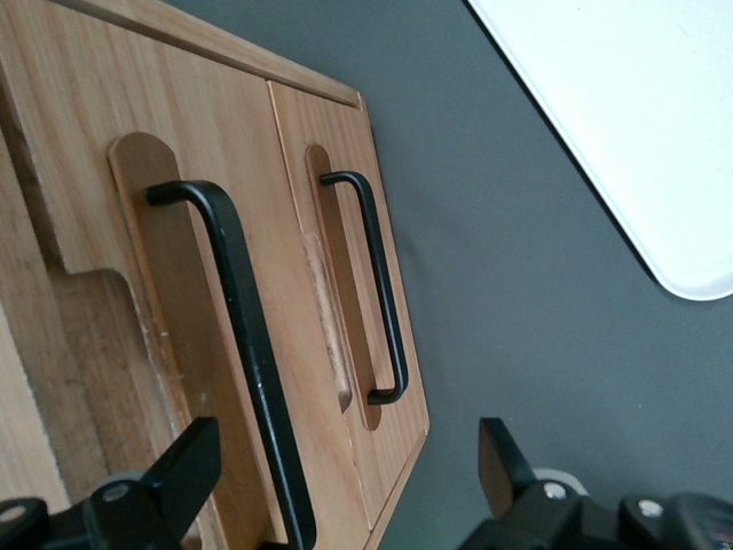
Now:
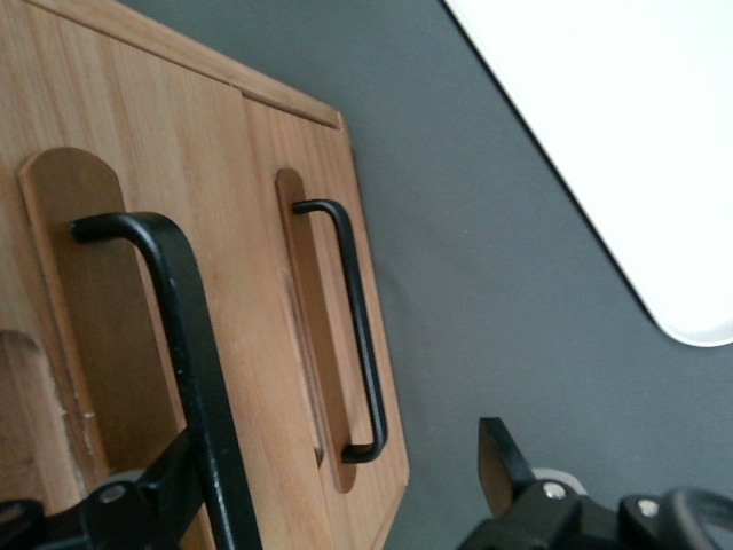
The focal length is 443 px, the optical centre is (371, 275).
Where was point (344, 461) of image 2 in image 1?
[369, 402]
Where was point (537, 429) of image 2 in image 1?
[547, 381]
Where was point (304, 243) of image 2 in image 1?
[326, 211]
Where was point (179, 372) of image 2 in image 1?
[229, 300]
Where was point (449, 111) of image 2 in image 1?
[459, 87]
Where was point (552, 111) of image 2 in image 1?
[555, 82]
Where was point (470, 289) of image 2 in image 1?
[482, 253]
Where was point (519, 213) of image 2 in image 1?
[526, 180]
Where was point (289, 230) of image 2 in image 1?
[317, 200]
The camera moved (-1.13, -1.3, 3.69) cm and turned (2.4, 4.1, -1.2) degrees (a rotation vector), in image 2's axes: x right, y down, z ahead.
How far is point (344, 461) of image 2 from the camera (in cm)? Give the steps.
Same point in image 1: (369, 402)
Lens distortion: small
Without the rotation = (369, 402) rotated by (-2.4, -4.1, 1.2) degrees = (334, 422)
Disparity in y = 422 - 461 = -39 px
Pixels from centre = 422 - 275 = 147 px
Depth = (focal length * move down - pixels from centre * move ahead) / disparity = (443 * (-1.3) - 147 * 3.69) / (-39) = (-575.9 - 542.43) / (-39) = -1118.33 / (-39) = 28.7 cm
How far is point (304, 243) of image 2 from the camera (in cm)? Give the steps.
Same point in image 1: (326, 211)
Lens distortion: small
Without the rotation = (326, 211) rotated by (-2.4, -4.1, 1.2) degrees = (295, 228)
Disparity in y = 228 - 243 = -15 px
Pixels from centre = 228 - 275 = -47 px
Depth = (focal length * move down - pixels from centre * move ahead) / disparity = (443 * (-1.3) - (-47) * 3.69) / (-15) = (-575.9 - (-173.43)) / (-15) = -402.47 / (-15) = 26.8 cm
